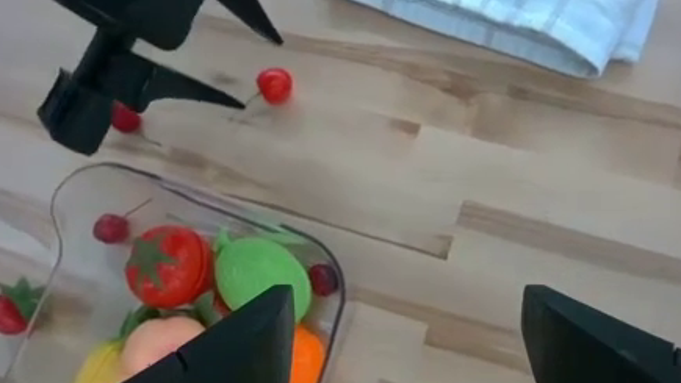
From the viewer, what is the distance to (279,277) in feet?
1.03

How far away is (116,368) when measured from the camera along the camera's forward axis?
31.9 centimetres

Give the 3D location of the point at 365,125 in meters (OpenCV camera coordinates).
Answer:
(0.019, -0.047, 0.370)

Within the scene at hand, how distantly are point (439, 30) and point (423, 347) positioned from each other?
22.3cm

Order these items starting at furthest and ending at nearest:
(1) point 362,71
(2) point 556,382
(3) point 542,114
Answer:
(1) point 362,71 > (3) point 542,114 > (2) point 556,382

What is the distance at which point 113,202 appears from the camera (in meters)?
0.39

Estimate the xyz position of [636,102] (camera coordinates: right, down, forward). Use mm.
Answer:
(202, -61, 338)

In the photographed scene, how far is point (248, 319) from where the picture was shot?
0.09 m

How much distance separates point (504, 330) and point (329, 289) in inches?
4.67

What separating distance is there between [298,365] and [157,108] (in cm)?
22.5

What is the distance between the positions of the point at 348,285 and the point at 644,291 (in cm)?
19.3

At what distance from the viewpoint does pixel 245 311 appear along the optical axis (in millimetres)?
90

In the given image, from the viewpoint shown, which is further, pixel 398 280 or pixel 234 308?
pixel 398 280

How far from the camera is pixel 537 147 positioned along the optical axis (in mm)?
343

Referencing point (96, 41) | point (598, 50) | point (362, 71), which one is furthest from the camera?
point (362, 71)

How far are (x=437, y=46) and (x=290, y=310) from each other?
1.031 feet

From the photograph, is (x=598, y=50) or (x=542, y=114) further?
(x=542, y=114)

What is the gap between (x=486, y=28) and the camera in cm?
35.5

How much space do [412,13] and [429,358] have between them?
0.24 metres

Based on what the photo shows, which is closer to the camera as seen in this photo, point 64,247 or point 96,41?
point 96,41

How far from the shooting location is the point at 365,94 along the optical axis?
0.38 metres

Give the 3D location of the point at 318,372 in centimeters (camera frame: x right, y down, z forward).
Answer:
(-1.4, 11.5, 31.8)

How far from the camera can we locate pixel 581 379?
0.08 meters
